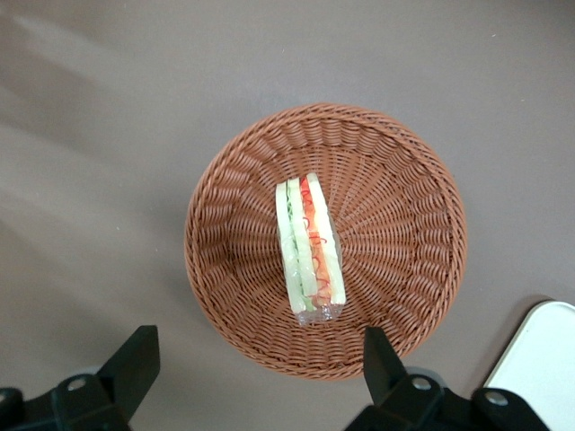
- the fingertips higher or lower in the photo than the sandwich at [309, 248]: lower
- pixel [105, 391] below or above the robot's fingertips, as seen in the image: below
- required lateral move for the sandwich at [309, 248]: right
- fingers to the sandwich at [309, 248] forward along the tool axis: 6 in
